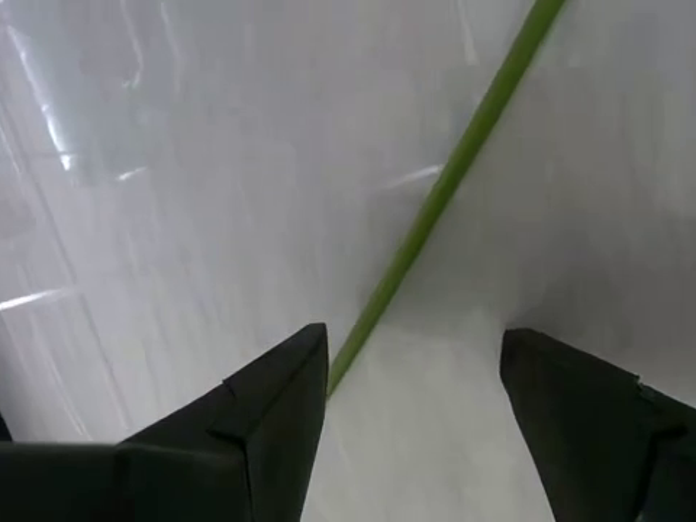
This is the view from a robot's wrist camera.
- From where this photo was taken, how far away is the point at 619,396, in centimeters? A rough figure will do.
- 7 centimeters.
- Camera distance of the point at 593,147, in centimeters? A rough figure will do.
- 9 centimeters.
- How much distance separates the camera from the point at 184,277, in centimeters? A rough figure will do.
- 15 centimeters.
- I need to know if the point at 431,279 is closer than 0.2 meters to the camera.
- Yes.
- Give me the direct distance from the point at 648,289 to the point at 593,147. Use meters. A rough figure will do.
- 0.03 meters.
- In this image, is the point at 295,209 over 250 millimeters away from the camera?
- No.
